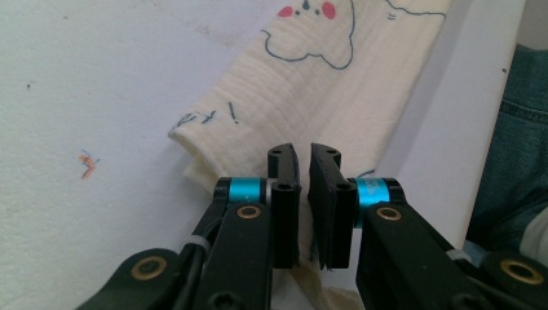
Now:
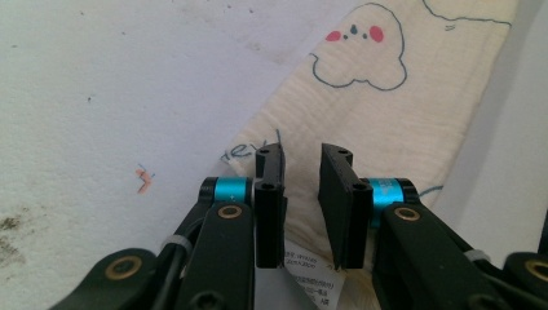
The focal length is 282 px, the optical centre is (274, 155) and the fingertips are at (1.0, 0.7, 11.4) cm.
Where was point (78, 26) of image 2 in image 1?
[15, 11]
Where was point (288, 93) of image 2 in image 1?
[241, 70]
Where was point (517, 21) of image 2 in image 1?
[452, 12]
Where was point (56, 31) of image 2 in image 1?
out of view
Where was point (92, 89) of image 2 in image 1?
[32, 76]
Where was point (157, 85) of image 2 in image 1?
[102, 71]
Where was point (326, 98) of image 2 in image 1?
[281, 72]
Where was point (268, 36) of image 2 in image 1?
[217, 19]
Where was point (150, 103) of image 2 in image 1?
[95, 89]
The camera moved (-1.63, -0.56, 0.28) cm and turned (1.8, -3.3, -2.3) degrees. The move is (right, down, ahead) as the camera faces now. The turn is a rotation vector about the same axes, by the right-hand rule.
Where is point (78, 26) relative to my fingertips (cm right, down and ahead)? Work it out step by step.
Match in image 1: (15, 11)
Lens distortion: small
Corrected for the turn = (15, 11) rotated by (-1.8, 3.3, 2.3) degrees = (52, 19)
Disparity in x = 52 − 78 = -26 px
Pixels from centre = 52 − 274 = -222 px
Depth = (focal length × move right − pixels from centre × move ahead) / disparity = (282 × (-1.63) − (-222) × 0.28) / (-26) = (-459.66 − (-62.16)) / (-26) = -397.5 / (-26) = 15.3 cm
Right of the camera ≈ -10.8 cm
Down from the camera ≈ -7.1 cm
Offset = (right, down, depth) − fingertips = (-10.8, -7.1, 15.3) − (1.0, 0.7, 11.4) = (-11.8, -7.8, 3.9) cm
Between the fingers? no
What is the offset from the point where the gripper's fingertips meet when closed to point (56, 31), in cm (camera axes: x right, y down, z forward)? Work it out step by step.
Match in image 1: out of view, so can't triangulate
Depth by eye ≈ 15.6 cm
Right of the camera = (x − centre x) × depth / focal length = (56 − 274) × 15.6 / 282 = -12.1 cm
Down from the camera = (y − centre y) × depth / focal length = (31 − 155) × 15.6 / 282 = -6.9 cm
Offset = (right, down, depth) − fingertips = (-12.1, -6.9, 15.6) − (1.0, 0.7, 11.4) = (-13.1, -7.6, 4.2) cm
Between the fingers? no
